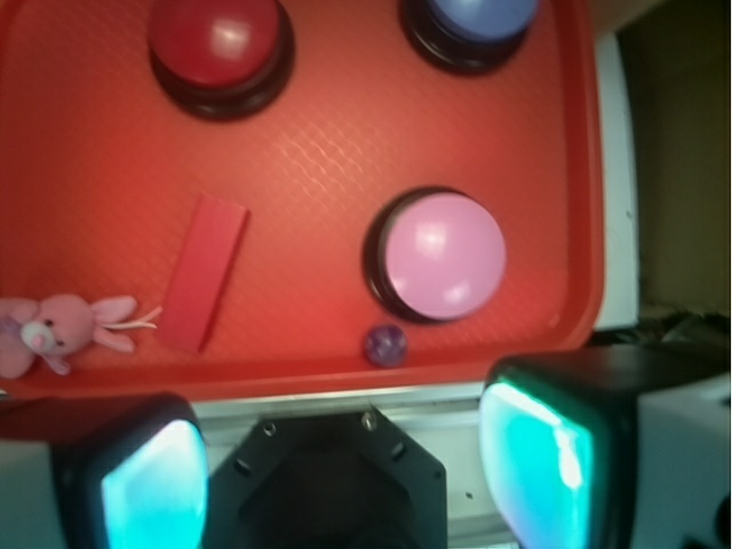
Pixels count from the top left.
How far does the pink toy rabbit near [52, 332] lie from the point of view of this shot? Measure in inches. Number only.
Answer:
7.7
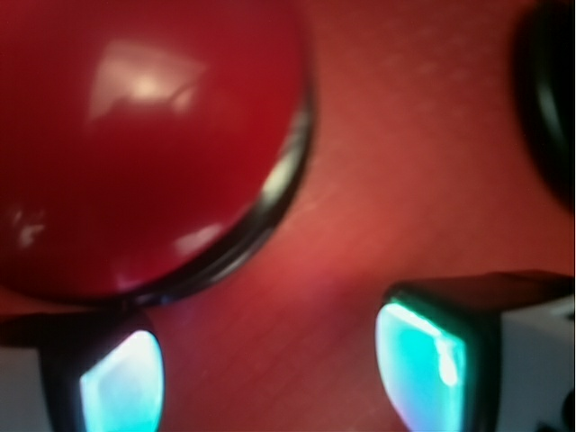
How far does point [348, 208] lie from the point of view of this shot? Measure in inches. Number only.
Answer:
3.2
